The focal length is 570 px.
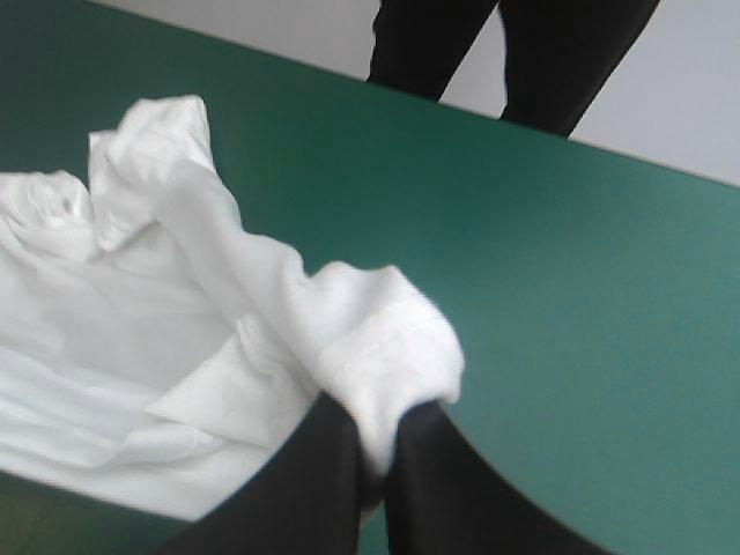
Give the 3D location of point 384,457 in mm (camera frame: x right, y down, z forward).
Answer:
(3, 35, 98)

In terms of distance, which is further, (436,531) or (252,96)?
(252,96)

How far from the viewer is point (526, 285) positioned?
1.647 ft

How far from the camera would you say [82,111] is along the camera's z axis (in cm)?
60.7

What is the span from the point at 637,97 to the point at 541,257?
952 millimetres

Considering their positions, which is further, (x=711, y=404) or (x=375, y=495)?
(x=711, y=404)

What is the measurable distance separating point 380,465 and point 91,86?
64.1 cm

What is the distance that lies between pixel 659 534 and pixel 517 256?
236 mm

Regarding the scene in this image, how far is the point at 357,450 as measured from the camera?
0.087m

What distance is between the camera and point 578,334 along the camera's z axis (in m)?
0.482

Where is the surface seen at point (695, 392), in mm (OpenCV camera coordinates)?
(259, 113, 457)

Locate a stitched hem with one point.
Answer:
(387, 347)

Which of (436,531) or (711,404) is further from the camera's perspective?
(711,404)

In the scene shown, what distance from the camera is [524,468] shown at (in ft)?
1.440

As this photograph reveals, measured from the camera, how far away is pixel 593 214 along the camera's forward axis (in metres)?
0.525

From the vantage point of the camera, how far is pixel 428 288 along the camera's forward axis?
1.656 feet

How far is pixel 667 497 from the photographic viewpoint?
16.78 inches

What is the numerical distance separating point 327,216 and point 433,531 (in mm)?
482
